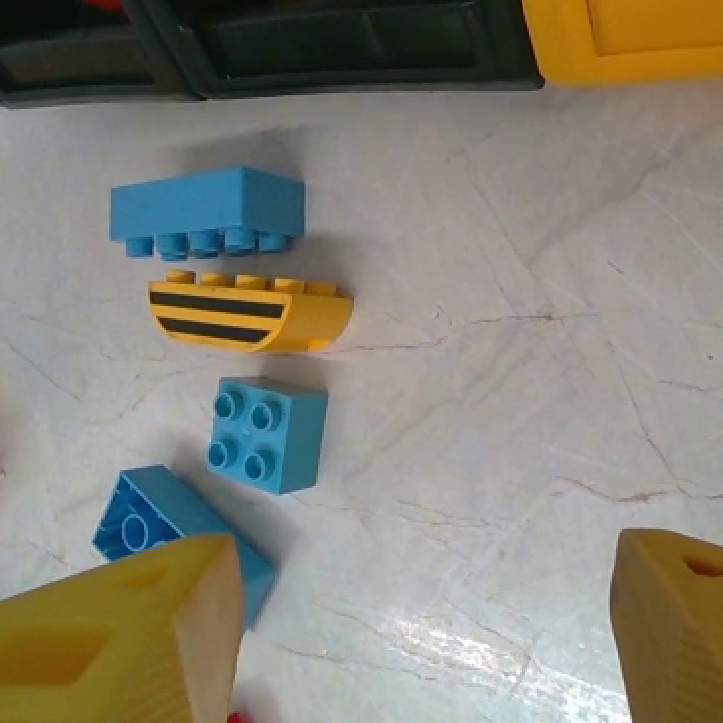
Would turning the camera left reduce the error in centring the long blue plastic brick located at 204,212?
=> Yes
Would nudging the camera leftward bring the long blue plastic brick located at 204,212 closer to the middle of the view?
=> Yes
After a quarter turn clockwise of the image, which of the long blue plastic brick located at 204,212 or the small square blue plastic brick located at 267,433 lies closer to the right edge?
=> The long blue plastic brick
